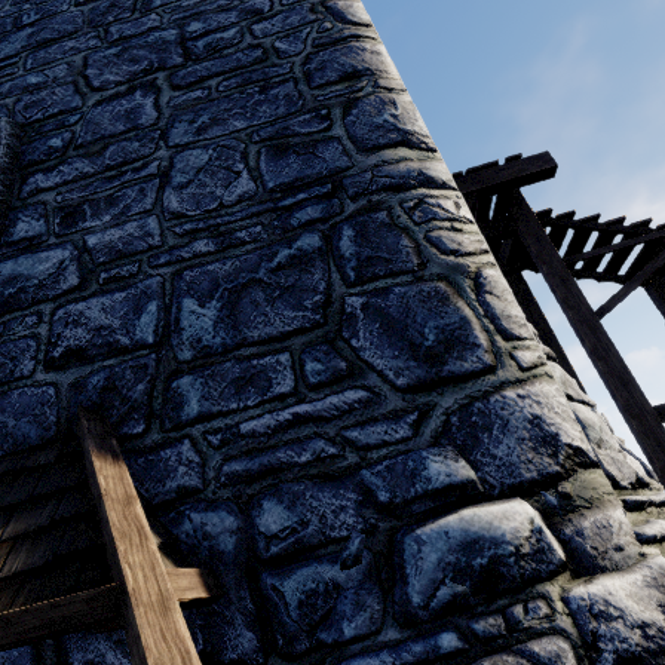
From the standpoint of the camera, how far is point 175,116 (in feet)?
13.9

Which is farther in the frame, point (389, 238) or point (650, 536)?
point (389, 238)

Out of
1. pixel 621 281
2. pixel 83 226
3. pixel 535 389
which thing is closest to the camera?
pixel 535 389

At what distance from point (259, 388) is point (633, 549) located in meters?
2.07

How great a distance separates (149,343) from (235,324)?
61cm

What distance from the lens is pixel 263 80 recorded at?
4252 millimetres

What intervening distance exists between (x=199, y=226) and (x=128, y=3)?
3.77 metres

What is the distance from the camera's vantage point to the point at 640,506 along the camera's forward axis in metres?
2.59

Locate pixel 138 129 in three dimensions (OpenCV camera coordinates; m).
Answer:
(-1.79, -1.87, 4.24)

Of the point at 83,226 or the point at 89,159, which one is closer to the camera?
the point at 83,226

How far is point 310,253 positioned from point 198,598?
7.01 ft

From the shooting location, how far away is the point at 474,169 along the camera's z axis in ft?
24.1

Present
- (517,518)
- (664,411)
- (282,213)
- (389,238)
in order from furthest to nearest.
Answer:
(664,411) → (282,213) → (389,238) → (517,518)

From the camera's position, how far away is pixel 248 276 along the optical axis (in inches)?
130

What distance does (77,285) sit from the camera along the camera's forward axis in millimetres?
3518

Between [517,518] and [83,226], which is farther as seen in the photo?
[83,226]

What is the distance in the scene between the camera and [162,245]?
3.56 m

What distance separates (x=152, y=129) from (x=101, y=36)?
6.43 ft

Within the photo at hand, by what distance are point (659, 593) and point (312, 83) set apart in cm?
419

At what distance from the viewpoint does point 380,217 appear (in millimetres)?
3340

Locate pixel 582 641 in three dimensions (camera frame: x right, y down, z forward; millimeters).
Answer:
(1025, 1267, 2047)

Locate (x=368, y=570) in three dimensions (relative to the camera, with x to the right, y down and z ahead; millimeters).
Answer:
(175, 1163, 2389)

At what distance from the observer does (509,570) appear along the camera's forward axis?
2.18 meters
